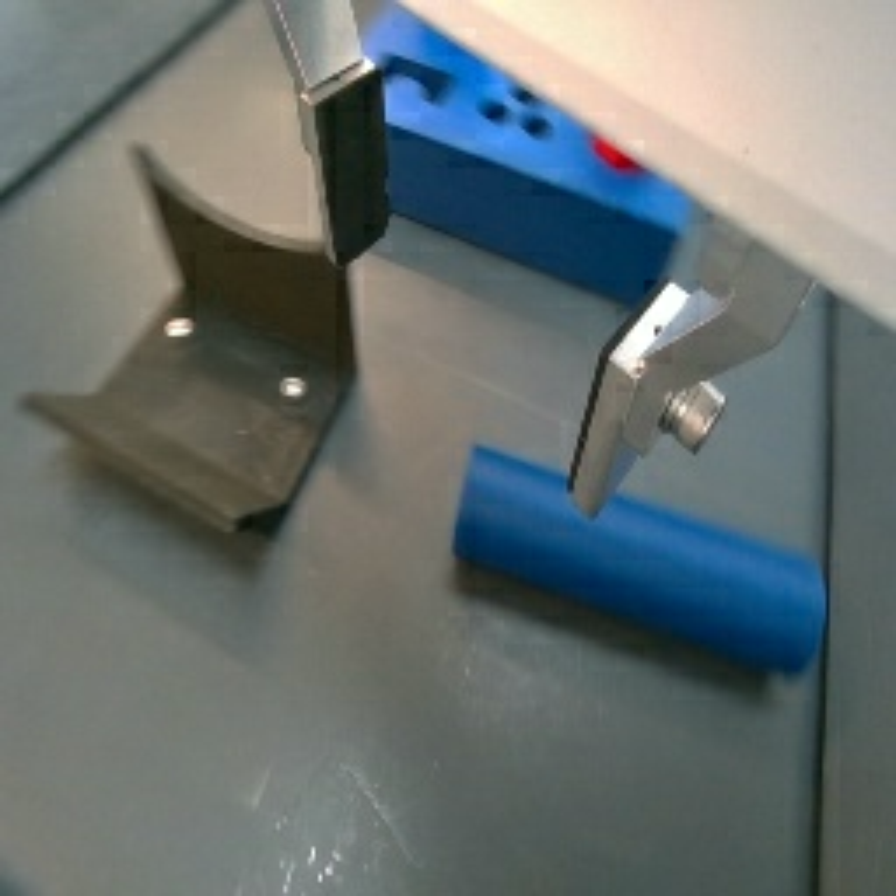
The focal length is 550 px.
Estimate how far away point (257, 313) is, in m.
0.308
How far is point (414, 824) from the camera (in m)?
0.214
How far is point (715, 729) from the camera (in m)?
0.232
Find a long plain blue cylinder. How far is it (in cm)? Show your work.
Location: (750, 603)
Edges: (459, 501), (820, 626)
Size in pixels = √((820 − 459)² + (626 − 501)²) = 382 px
Physical size ≈ 14.9 cm
Distance from the camera = focal length × physical size ÷ size in pixels = 550 × 14.9 ÷ 382 = 21.5 cm
